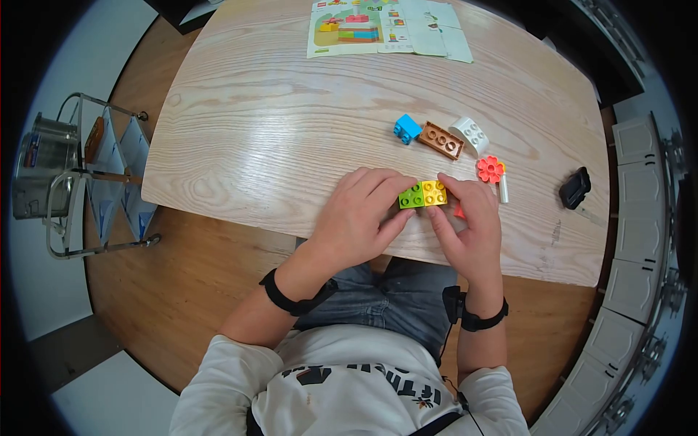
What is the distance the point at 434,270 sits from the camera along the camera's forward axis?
46.8cm

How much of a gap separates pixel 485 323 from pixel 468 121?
0.301 metres

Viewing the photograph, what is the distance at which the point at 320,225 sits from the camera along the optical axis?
0.270 meters

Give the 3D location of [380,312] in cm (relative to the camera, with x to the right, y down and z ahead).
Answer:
(5.9, 17.0, 44.4)

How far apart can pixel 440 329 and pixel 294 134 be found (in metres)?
0.470

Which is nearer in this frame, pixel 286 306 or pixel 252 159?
pixel 286 306

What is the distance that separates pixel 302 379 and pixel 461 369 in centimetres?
29.3

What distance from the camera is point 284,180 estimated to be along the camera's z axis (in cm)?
30.4

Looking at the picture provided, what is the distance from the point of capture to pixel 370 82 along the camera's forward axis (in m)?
0.287

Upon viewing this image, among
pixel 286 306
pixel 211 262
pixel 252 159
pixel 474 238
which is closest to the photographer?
pixel 474 238

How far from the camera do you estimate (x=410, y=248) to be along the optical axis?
0.301 m

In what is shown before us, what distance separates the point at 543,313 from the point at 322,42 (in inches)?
67.25

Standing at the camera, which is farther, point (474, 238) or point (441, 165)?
point (441, 165)

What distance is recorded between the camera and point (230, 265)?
3.649ft

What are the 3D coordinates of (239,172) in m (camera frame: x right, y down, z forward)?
(-0.175, -0.090, 0.307)

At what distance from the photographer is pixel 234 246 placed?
108.2 cm

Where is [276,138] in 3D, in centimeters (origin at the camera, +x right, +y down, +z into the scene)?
(-11.3, -13.7, 30.1)

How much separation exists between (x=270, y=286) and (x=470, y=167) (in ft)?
1.075

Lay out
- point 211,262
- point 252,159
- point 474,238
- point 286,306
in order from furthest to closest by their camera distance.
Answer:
point 211,262
point 252,159
point 286,306
point 474,238

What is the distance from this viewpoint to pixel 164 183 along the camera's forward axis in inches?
12.48

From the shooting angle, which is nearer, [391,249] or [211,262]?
[391,249]

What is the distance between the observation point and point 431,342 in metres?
0.419

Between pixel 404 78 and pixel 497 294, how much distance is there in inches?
13.56
